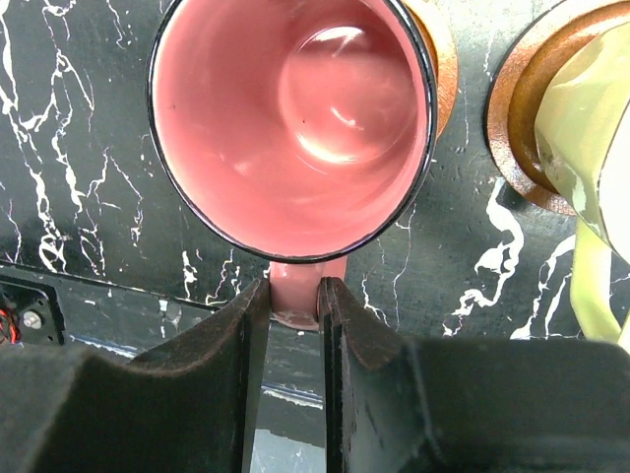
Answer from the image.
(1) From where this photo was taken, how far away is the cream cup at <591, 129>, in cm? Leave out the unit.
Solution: 10.7
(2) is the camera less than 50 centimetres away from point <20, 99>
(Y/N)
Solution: Y.
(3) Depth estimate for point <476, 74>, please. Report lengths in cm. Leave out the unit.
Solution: 20.2
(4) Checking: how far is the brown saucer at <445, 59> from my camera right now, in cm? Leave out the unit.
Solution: 19.7
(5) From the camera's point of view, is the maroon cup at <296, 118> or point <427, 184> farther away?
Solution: point <427, 184>
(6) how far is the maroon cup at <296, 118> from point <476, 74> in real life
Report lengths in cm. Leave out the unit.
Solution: 10.1
